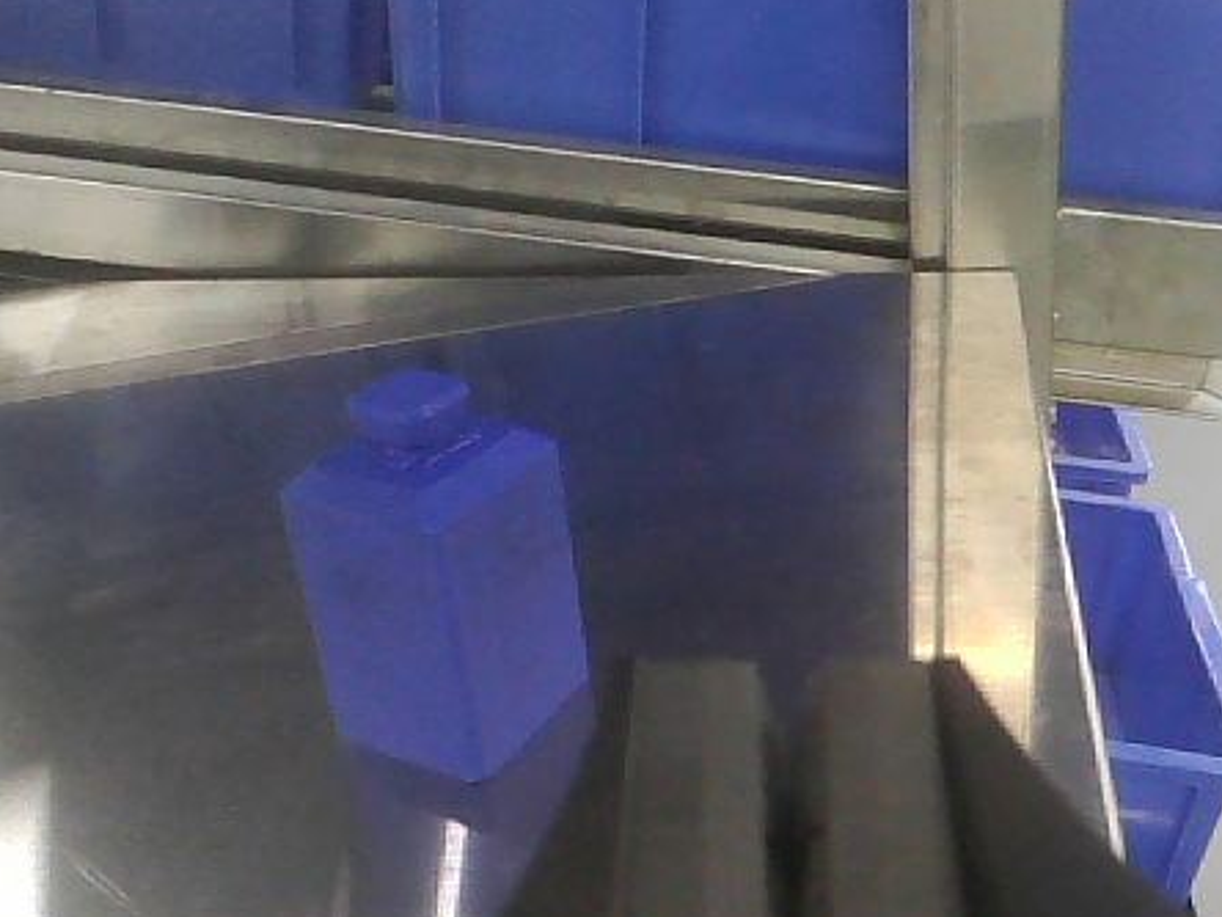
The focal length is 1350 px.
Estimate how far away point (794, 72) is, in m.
0.640
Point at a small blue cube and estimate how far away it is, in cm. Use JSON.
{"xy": [433, 524], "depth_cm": 28.8}
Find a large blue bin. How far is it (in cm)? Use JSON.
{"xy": [1160, 783], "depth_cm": 96.6}
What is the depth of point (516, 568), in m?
0.311
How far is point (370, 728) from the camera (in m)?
0.312
